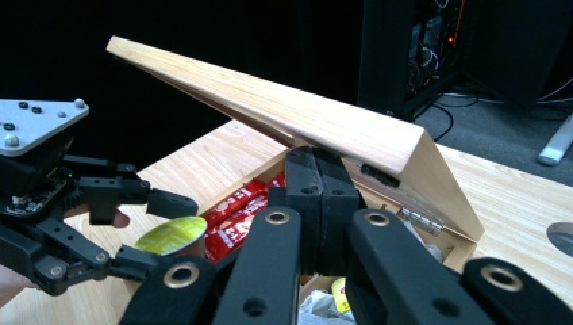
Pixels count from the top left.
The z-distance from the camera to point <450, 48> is 176 cm.
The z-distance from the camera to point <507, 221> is 34 cm.
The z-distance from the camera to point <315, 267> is 9 cm.
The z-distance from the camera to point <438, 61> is 171 cm.
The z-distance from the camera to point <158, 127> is 101 cm.
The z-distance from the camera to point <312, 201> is 8 cm.
